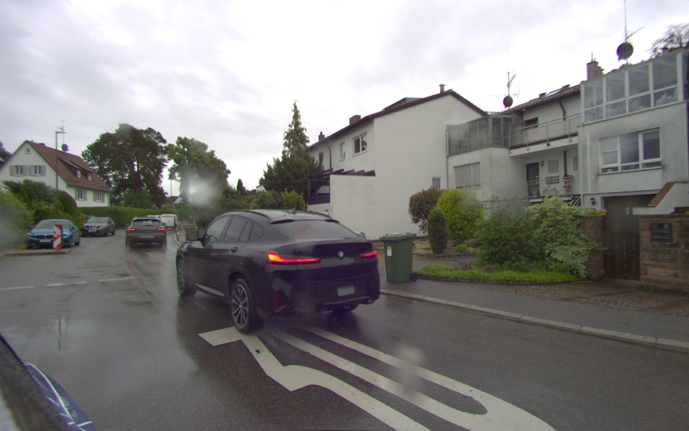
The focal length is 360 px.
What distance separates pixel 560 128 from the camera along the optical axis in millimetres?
20788

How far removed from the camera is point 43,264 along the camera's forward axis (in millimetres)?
12897

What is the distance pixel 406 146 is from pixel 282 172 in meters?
8.43

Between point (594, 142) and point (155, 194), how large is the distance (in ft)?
251

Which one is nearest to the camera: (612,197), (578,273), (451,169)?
(578,273)

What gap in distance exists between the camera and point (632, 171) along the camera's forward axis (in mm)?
15006

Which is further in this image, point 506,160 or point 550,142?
point 506,160

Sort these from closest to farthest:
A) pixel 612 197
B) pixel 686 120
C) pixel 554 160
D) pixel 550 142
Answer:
pixel 686 120, pixel 612 197, pixel 550 142, pixel 554 160

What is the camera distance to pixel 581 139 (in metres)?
16.8

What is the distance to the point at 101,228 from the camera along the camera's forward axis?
2949cm

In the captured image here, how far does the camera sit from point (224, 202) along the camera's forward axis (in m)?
30.5

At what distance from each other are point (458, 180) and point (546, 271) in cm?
1647

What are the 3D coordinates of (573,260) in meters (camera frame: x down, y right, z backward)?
(1.01, 5.33, -8.11)

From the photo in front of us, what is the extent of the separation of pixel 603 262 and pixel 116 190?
81.6 m

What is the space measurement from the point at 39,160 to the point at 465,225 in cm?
5077

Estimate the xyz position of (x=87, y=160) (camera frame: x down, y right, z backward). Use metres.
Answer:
(-9.30, -44.77, -63.55)

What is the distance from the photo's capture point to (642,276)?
7.61m

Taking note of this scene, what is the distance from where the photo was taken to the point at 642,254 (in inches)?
299

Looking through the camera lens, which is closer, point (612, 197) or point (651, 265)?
point (651, 265)

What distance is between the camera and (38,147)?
45.0 m

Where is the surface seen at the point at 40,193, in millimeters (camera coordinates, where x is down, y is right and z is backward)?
(-1512, -22301, -26744)

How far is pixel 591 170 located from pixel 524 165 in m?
6.38

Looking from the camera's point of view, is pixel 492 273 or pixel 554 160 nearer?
pixel 492 273
